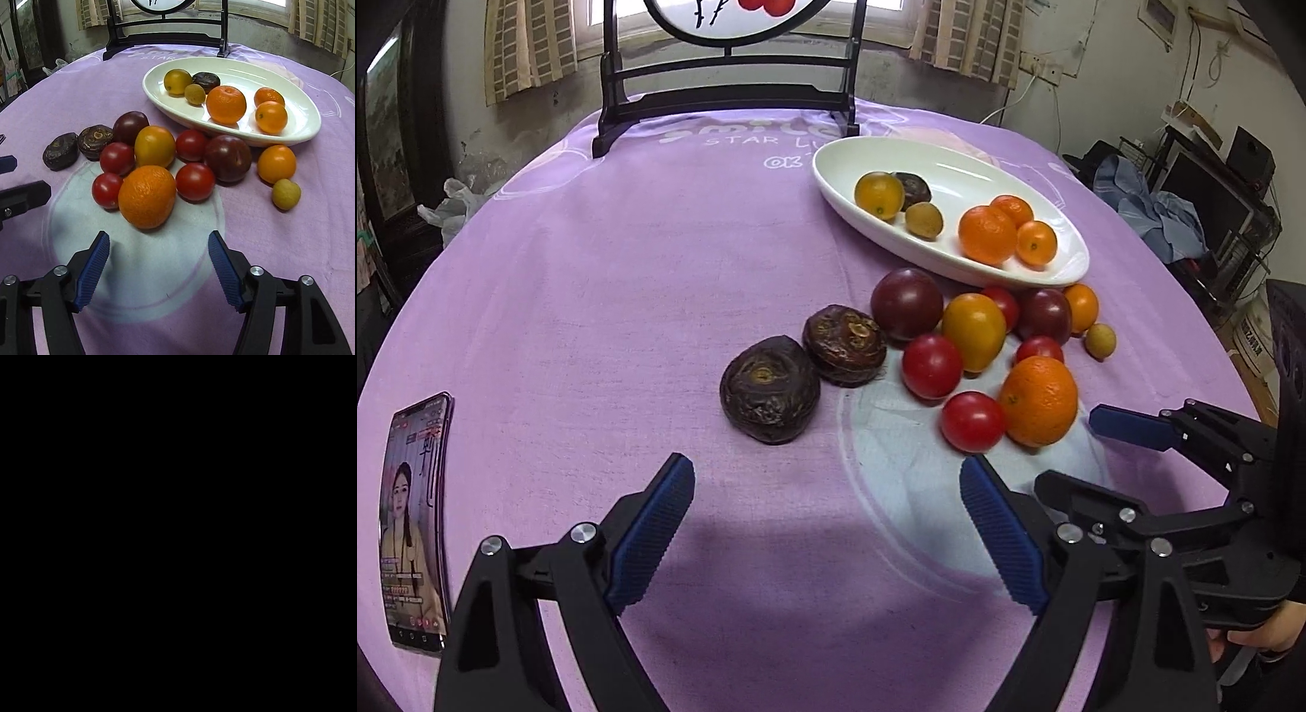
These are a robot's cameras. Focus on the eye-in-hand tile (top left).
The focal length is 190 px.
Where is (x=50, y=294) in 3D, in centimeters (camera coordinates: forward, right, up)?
(4.9, -4.9, -4.5)

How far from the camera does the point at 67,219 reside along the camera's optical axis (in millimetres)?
138

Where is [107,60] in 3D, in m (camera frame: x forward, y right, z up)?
(0.434, -0.191, 0.342)

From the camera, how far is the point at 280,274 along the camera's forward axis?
0.355 ft

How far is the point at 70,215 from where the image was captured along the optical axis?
14.1 centimetres

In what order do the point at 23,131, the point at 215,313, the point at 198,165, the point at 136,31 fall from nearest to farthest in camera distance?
the point at 215,313 < the point at 198,165 < the point at 23,131 < the point at 136,31

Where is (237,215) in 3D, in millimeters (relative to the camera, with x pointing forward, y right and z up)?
(142, 49, -30)

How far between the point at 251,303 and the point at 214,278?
0.186 ft

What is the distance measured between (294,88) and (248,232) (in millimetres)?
269

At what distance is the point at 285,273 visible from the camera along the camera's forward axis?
0.355 ft

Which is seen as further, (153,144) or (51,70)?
(51,70)

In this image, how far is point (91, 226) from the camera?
136 millimetres

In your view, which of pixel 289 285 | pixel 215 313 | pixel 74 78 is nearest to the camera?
pixel 289 285

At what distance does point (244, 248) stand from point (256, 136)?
0.093m

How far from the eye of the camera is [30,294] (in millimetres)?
50

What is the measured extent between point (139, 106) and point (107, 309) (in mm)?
241

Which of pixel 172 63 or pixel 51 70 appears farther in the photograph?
pixel 51 70

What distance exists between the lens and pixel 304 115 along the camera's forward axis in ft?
0.699

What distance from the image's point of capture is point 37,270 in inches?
4.20

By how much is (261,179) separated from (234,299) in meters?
0.121

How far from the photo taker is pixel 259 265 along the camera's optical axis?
0.378 ft

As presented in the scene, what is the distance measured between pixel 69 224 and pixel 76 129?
14.5 centimetres

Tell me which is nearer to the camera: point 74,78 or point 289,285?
point 289,285
